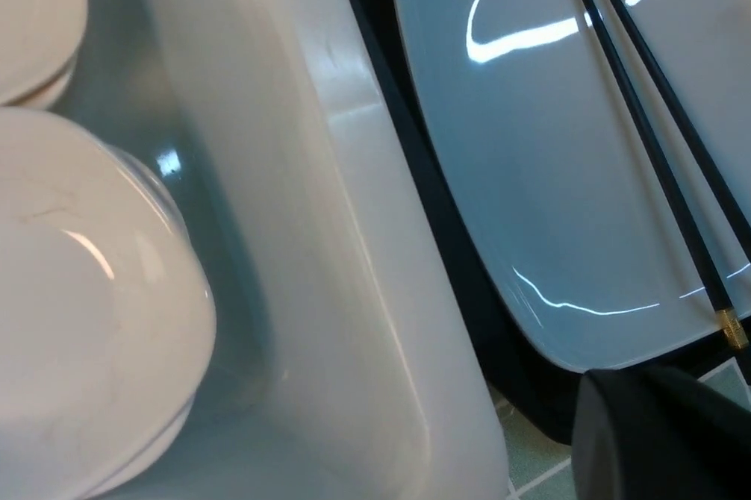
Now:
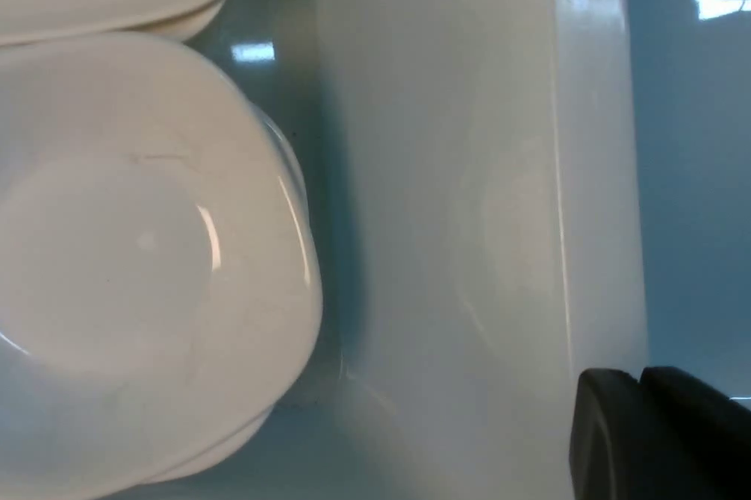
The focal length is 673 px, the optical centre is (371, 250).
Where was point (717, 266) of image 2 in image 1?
[591, 202]
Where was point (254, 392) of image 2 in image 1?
[170, 394]
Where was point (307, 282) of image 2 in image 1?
[195, 287]
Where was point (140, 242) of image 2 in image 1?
[44, 290]
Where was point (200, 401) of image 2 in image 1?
[125, 414]
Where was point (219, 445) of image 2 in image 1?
[149, 448]
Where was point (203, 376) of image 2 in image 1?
[124, 393]
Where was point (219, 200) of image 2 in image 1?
[104, 236]
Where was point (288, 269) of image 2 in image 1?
[177, 280]
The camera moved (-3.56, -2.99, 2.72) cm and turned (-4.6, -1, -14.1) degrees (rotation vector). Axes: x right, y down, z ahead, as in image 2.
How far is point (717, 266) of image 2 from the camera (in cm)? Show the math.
Same point in image 1: (591, 202)
Lens distortion: small
Without the rotation = (591, 202) rotated by (4.6, 1, 14.1) degrees = (617, 205)
Parallax in x = 617 - 717 = -100 px
Pixels from centre = 617 - 371 = 246 px
Depth = (focal length * move right - pixels from centre * move ahead) / parallax = (673 * (-3.56) - 246 * 2.72) / (-100) = (-2395.88 - 669.12) / (-100) = -3065 / (-100) = 30.6 cm
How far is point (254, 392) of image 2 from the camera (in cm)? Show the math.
Same point in image 1: (170, 394)
Lens distortion: small
Without the rotation = (170, 394) rotated by (4.6, 1, 14.1) degrees = (163, 288)
Parallax in y = 288 - 392 = -104 px
Pixels from centre = 288 - 250 = 38 px
Depth = (focal length * move down - pixels from centre * move ahead) / parallax = (673 * (-2.99) - 38 * 2.72) / (-104) = (-2012.27 - 103.36) / (-104) = -2115.63 / (-104) = 20.3 cm
